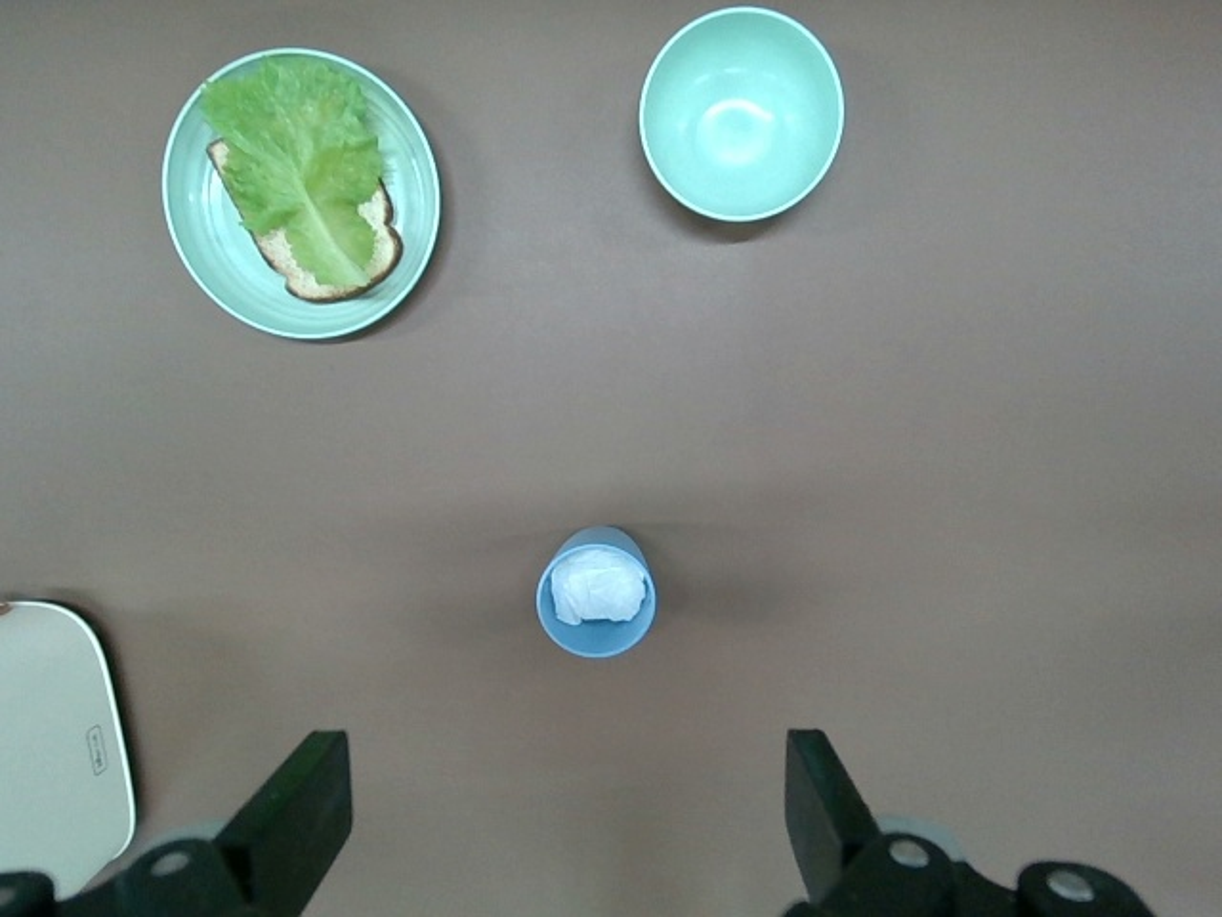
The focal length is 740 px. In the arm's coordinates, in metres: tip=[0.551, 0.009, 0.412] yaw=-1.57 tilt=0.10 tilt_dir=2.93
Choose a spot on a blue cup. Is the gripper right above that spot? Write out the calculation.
Blue cup: pixel (592, 639)
Where the gripper would land: (614, 446)
Offset right in the picture ≈ -0.016 m
Offset up in the picture ≈ -0.124 m
Picture right, in the arm's axes = (cos(yaw), sin(yaw)) = (cos(-1.57), sin(-1.57)) = (0.001, -1.000)
Picture up, in the arm's axes = (-sin(yaw), cos(yaw)) = (1.000, 0.001)
Move = offset right × picture right + offset up × picture up = -0.016 × (0.001, -1.000) + (-0.124) × (1.000, 0.001) = (-0.124, 0.016) m
Goal = tip + move = (0.551, 0.009) + (-0.124, 0.016) = (0.427, 0.025) m
Length of the move = √((-0.124)² + 0.016²) = 0.125 m
Lined up (within 0.02 m)? 0.125 ≥ 0.02, so no
